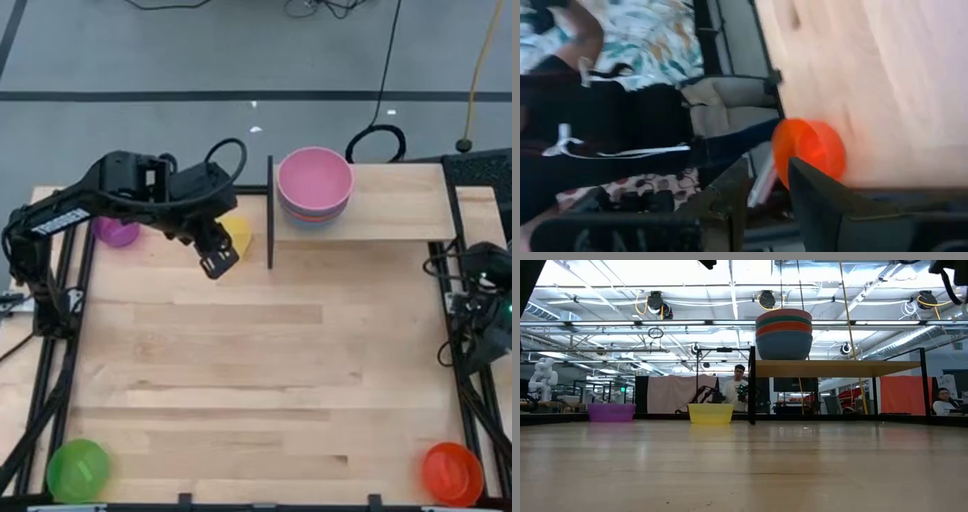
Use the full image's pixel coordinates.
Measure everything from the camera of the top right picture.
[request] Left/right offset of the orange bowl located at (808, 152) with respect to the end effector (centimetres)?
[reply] Right 8.9 cm
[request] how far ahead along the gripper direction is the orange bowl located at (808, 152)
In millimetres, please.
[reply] 224 mm
